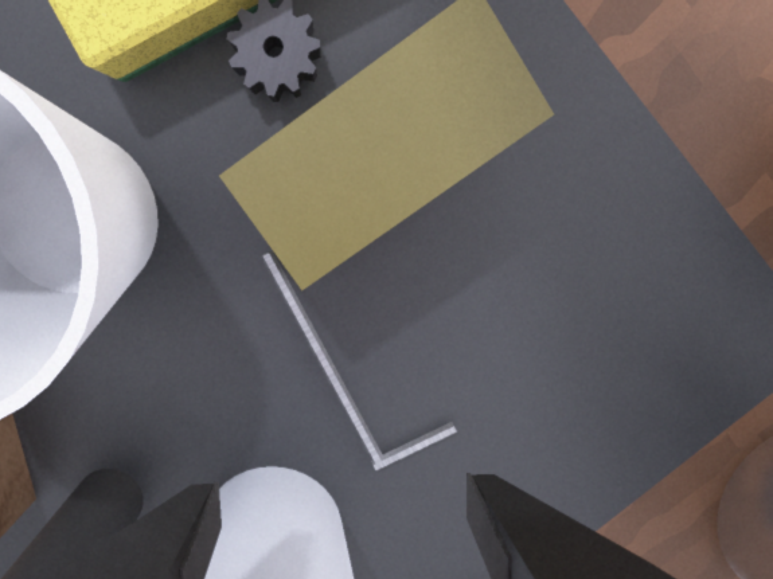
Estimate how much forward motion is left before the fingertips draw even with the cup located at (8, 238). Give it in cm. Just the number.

9.3

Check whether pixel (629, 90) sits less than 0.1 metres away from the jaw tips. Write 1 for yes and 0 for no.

0

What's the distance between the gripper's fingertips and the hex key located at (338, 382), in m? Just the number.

0.095

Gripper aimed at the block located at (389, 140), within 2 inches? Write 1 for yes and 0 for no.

0

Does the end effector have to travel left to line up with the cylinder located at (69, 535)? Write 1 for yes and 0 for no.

1

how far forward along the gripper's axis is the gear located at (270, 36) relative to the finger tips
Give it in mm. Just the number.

82

